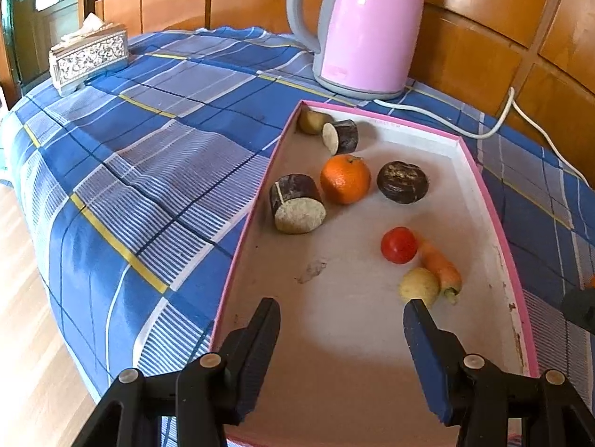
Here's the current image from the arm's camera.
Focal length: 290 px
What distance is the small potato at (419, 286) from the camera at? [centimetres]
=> 16.8
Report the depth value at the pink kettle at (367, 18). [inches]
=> 11.4
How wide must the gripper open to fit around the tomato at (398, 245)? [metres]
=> 0.026
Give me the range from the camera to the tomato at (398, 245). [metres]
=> 0.188
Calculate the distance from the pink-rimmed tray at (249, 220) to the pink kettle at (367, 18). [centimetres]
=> 29.8
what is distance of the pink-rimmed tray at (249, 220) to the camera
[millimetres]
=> 168
